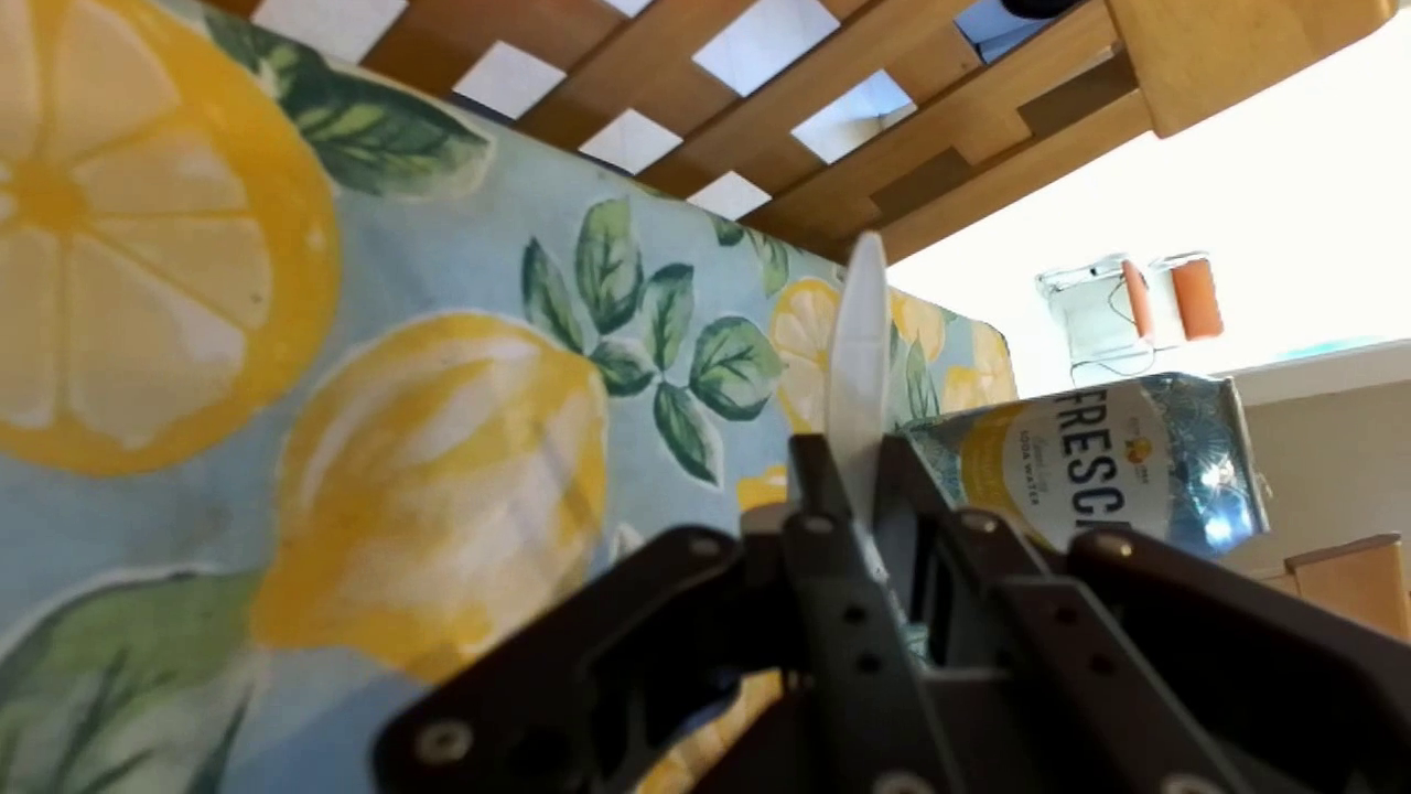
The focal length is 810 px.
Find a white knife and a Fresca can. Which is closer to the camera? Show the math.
White knife: at (859, 352), depth: about 16.1 cm
Fresca can: at (1075, 462), depth: about 27.7 cm
Depths: 16.1 < 27.7
Closer: white knife
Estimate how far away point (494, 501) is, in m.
0.161
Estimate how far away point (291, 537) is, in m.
0.128
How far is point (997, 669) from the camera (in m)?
0.101
